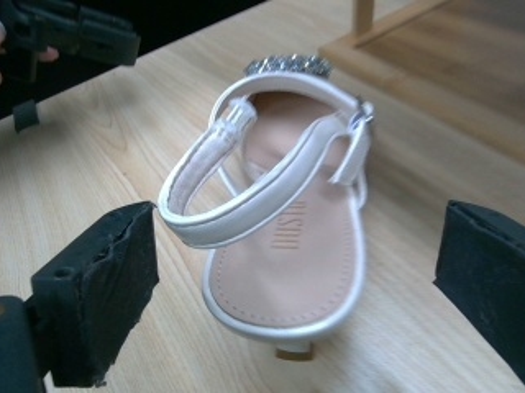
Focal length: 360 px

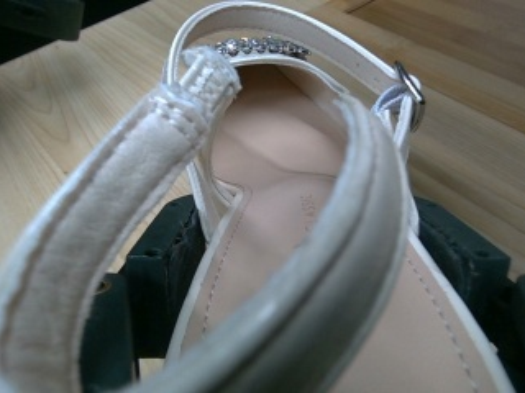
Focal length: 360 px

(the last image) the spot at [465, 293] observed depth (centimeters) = 7.3
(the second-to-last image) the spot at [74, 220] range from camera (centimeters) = 23.0
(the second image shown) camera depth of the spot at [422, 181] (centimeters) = 16.5
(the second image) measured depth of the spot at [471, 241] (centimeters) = 7.7
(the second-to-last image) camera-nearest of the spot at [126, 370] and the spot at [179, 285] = spot at [126, 370]
